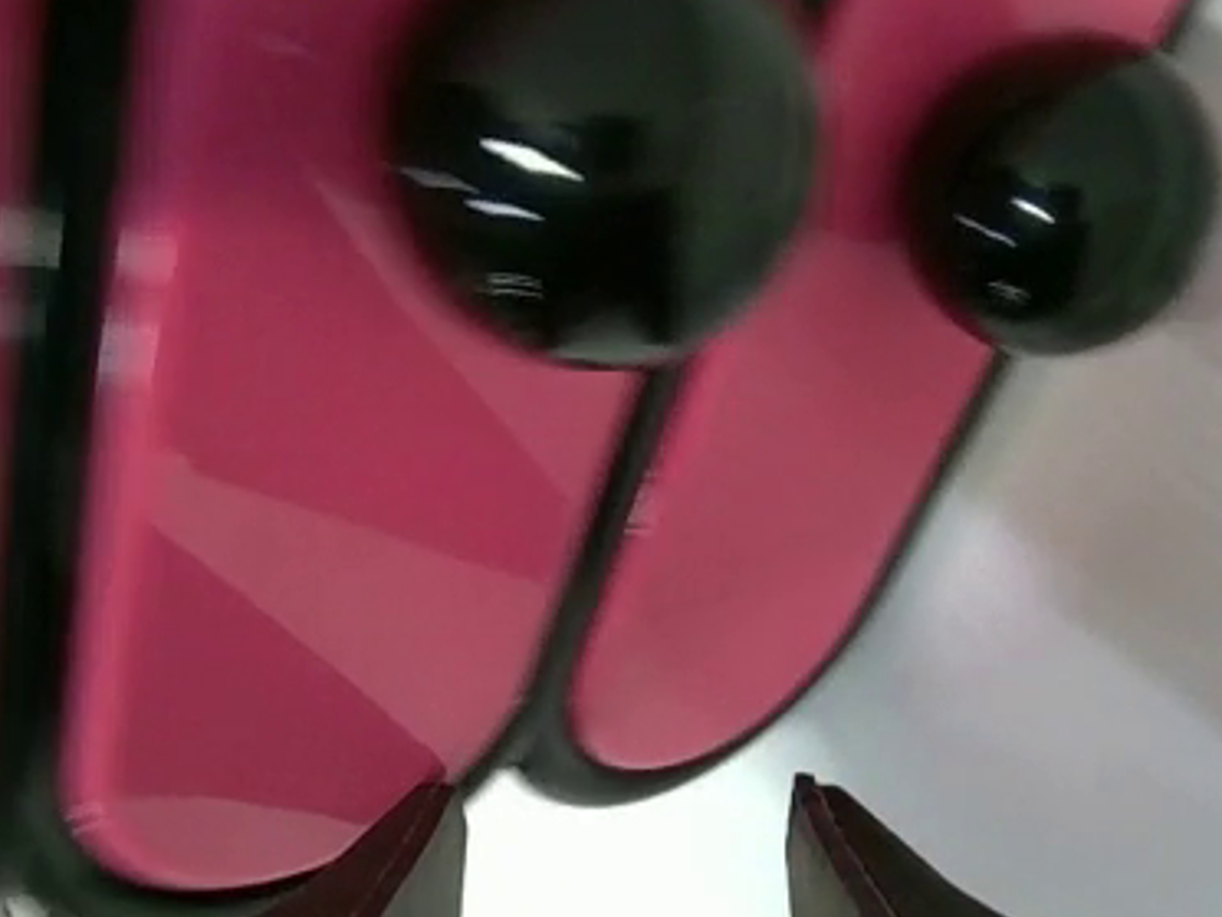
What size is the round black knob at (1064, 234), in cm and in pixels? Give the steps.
Actual span: about 2.8 cm
Edge pixels: (1064, 47), (1064, 350)
Span in pixels = 350 - 47 = 303 px
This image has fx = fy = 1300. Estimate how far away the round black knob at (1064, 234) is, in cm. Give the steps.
Depth = focal length * actual span / span in pixels = 1300 * 2.8 / 303 = 12.0 cm
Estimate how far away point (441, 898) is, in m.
0.13
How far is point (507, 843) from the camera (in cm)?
27.9
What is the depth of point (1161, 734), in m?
0.16
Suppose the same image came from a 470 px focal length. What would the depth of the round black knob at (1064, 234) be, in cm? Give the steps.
Depth = focal length * actual span / span in pixels = 470 * 2.8 / 303 = 4.3 cm
